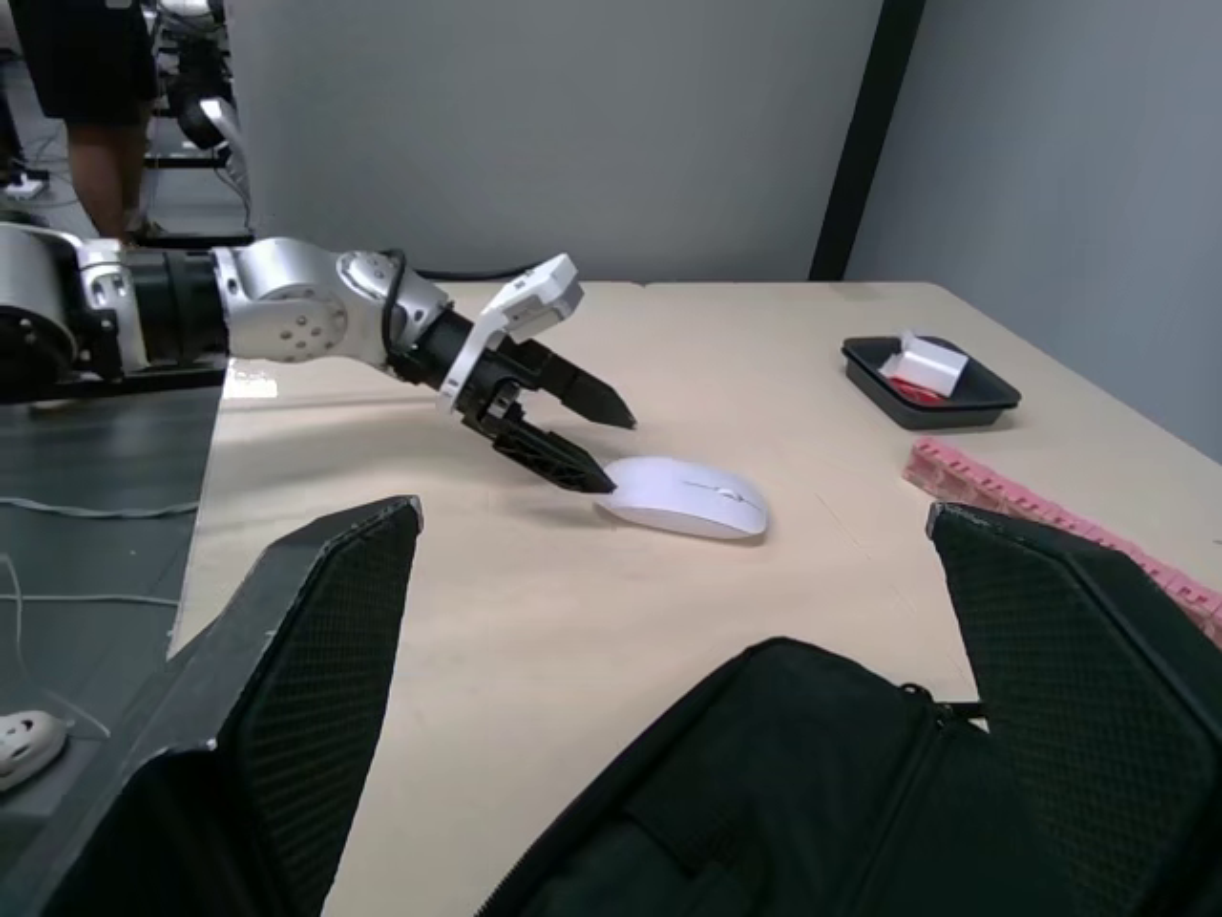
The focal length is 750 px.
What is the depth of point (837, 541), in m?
0.472
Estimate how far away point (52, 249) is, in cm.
36.3
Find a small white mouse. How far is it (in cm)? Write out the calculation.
Location: (673, 495)
Endpoints: (617, 484), (768, 514)
Span in the image = √((768 − 617)² + (514 − 484)²) = 154 px
True span ≈ 9.8 cm
Distance = focal length × true span / span in the image = 750 × 9.8 / 154 = 47.7 cm
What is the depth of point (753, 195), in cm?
85.6
